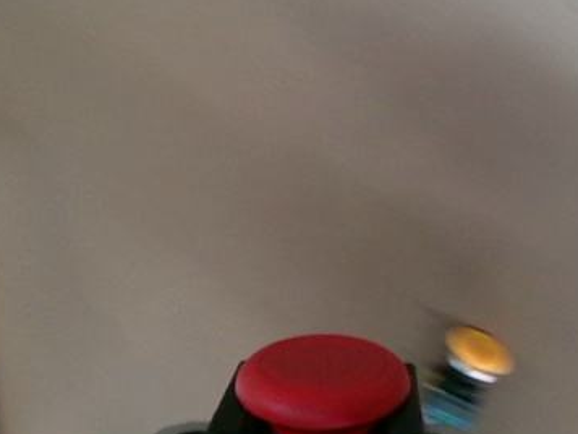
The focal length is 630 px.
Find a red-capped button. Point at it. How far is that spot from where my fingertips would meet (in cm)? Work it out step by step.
Where the fingertips would meet: pixel (330, 402), depth ≈ 16.4 cm
Red-capped button: pixel (323, 389), depth ≈ 13.1 cm
Forward = object depth - fingertip depth = 13.1 - 16.4 = -3.3 cm
Right of the fingertips ≈ 0.1 cm
Down from the fingertips ≈ -1.5 cm
Total distance = √(forward² + right² + down²) = √((-3.3)² + 0.1² + (-1.5)²) = 3.6 cm
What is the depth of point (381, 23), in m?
0.410
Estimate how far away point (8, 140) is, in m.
0.502
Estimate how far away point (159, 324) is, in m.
0.515
